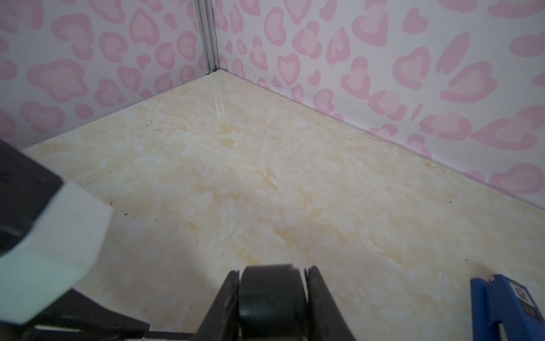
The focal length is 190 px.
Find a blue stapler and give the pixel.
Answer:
(501, 313)

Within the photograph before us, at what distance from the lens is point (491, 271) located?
0.243m

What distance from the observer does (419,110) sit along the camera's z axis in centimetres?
37.3

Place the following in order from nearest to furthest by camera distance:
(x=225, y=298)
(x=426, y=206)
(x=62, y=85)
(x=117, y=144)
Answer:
(x=225, y=298) → (x=426, y=206) → (x=117, y=144) → (x=62, y=85)

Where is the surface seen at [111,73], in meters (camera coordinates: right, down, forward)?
(-0.391, -0.224, 0.467)

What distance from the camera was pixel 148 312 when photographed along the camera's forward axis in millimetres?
201

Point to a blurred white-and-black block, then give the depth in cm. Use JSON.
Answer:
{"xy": [50, 236], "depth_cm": 5.4}

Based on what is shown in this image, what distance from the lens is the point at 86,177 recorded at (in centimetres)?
31.2

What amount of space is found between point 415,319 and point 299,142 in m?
0.293

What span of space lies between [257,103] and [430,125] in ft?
1.215

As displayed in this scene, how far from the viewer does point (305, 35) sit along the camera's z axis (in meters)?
0.431

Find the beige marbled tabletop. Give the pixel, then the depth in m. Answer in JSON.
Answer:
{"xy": [265, 177], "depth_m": 0.327}

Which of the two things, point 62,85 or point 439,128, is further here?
point 62,85

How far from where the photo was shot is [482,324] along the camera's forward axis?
199 mm

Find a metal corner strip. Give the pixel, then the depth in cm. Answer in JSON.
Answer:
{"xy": [209, 35], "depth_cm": 58.6}

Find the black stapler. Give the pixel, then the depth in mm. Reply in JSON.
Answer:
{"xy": [270, 297], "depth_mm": 72}

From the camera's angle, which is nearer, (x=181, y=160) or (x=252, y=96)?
(x=181, y=160)

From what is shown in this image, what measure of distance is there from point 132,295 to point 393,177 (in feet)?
1.346

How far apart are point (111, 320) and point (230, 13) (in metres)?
0.632

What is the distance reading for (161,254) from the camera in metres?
0.239

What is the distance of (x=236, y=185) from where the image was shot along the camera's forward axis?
313mm

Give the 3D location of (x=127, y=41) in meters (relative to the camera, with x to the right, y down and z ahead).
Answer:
(-0.348, -0.295, 0.463)
